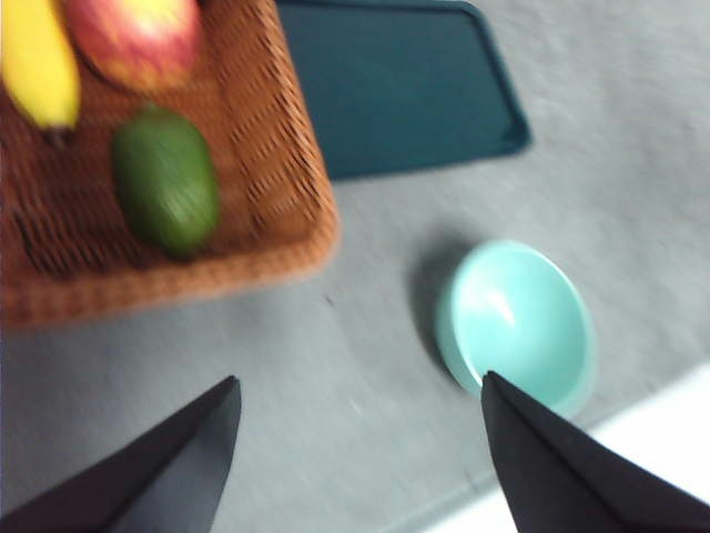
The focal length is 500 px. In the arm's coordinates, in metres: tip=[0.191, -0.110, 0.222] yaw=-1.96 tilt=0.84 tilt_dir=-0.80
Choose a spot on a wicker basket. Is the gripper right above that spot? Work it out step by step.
Wicker basket: at (291, 168)
Where the gripper would land: (224, 441)
Gap right in the picture ≈ 0.015 m
Gap up in the picture ≈ 0.158 m
Picture right, in the arm's axes = (cos(yaw), sin(yaw)) = (cos(-1.96), sin(-1.96)) = (-0.379, -0.925)
Picture up, in the arm's axes = (-sin(yaw), cos(yaw)) = (0.925, -0.379)
Move = gap right × picture right + gap up × picture up = 0.015 × (-0.379, -0.925) + 0.158 × (0.925, -0.379) = (0.140, -0.074) m
Goal = tip + move = (0.191, -0.110) + (0.140, -0.074) = (0.331, -0.184) m
Length of the move = √(0.140² + (-0.074)²) = 0.158 m
Lined up (within 0.02 m)? 0.158 ≥ 0.02, so no
